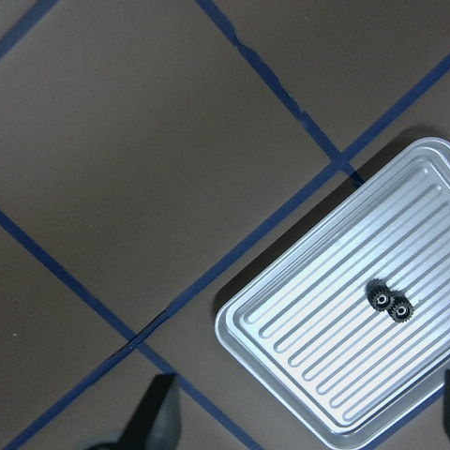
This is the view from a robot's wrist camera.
Q: What is the Euclidean distance from the gripper fingertips to the small black toothed bearing gear located at (378,292)?
A: About 23.6 cm straight-line.
Q: For a straight-on approach to the ribbed silver tray located at (423,229), what lateral and vertical repositioning does the gripper need first?
A: Jog 11.6 cm to the right and 3.4 cm up.
Q: What is the depth gap between the gripper fingertips and the ribbed silver tray located at (423,229), along the approach direction only?
A: Around 22.6 cm to go.
